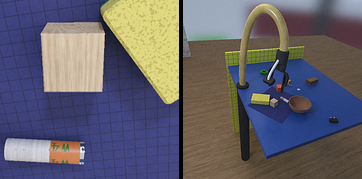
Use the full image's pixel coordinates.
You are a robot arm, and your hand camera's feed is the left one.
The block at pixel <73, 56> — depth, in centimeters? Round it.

Roughly 16 cm.

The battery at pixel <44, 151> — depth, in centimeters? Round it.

Roughly 21 cm.

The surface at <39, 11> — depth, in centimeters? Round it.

Roughly 18 cm.

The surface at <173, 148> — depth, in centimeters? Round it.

Roughly 23 cm.

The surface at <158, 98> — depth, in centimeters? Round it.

Roughly 21 cm.

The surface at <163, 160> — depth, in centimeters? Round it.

Roughly 24 cm.

